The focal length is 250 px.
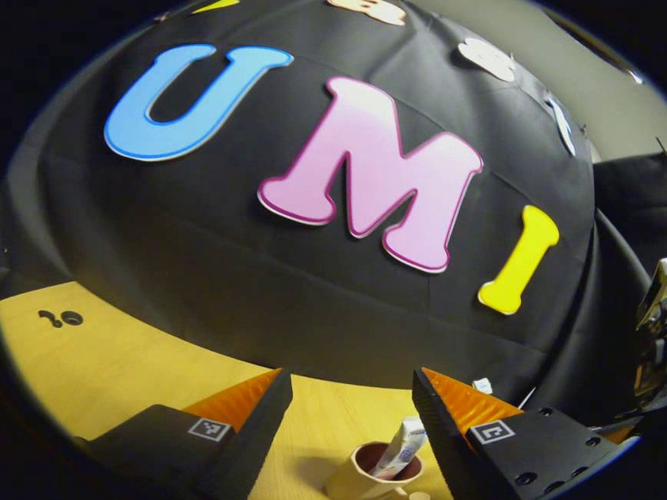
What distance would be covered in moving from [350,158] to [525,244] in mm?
466

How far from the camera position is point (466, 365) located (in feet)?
1.61

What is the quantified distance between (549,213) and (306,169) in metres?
0.62

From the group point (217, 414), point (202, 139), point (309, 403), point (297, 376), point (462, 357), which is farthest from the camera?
point (462, 357)

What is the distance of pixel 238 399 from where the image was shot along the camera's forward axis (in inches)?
3.75

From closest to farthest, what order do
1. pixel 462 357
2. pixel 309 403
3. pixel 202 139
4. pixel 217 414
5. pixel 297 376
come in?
pixel 217 414 < pixel 202 139 < pixel 309 403 < pixel 297 376 < pixel 462 357

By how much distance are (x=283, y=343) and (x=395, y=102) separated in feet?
1.78

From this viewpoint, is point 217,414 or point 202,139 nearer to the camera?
point 217,414

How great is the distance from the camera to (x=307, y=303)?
0.40 meters

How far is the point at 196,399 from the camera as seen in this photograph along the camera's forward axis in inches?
9.66

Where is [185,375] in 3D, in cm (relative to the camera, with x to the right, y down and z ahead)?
(-24.2, 21.8, 28.9)

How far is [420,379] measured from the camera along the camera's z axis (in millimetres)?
120

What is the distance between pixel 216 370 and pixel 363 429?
0.27m

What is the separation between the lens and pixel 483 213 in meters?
0.43

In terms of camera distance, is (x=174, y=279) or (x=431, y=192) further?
(x=431, y=192)

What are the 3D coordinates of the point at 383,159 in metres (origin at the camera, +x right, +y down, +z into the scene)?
(0.080, -0.171, 0.375)

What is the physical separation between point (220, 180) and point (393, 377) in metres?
0.54

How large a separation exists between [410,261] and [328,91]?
1.213 feet

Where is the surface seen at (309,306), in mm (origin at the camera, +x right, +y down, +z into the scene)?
(-42, 108, 401)

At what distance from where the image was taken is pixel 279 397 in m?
0.11

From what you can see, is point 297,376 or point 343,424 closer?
point 343,424

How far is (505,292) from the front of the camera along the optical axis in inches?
18.60

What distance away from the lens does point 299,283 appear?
0.39 metres
